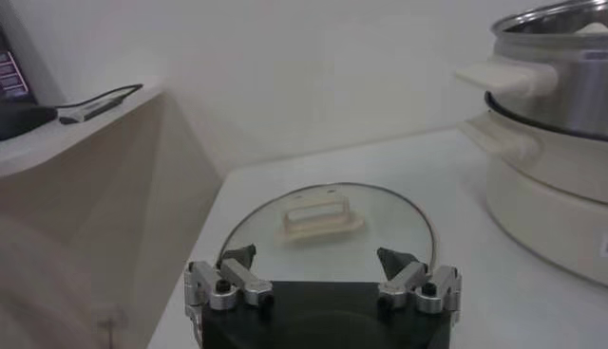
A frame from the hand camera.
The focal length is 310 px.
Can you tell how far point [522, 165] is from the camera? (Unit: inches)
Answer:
11.5 inches
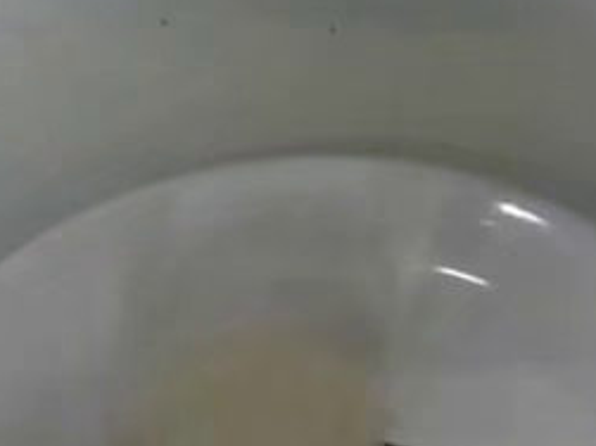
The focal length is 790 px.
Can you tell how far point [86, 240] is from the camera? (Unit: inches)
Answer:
8.4 inches
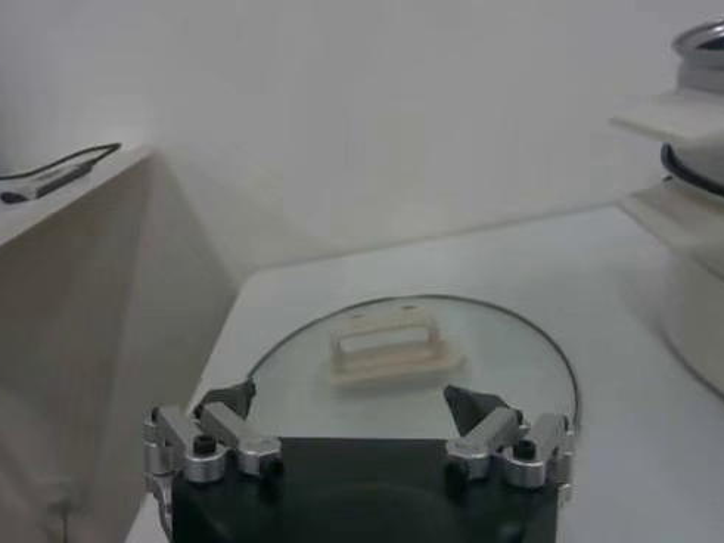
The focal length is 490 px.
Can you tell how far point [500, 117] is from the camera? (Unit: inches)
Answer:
22.8 inches
